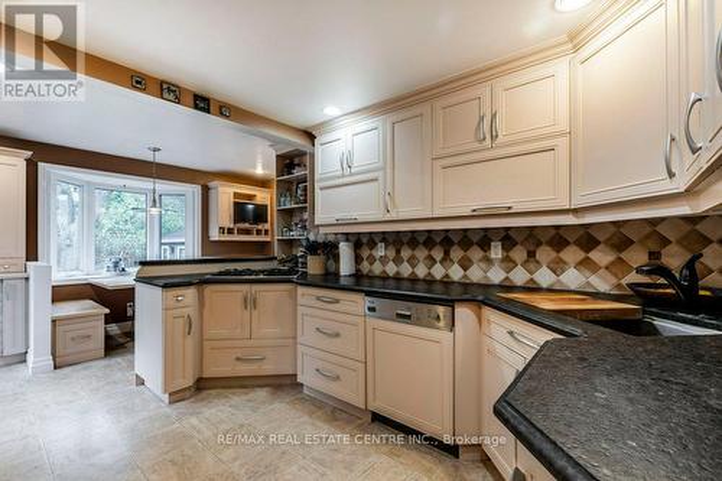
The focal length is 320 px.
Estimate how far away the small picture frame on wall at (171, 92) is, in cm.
212.8
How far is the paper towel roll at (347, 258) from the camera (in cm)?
283.2
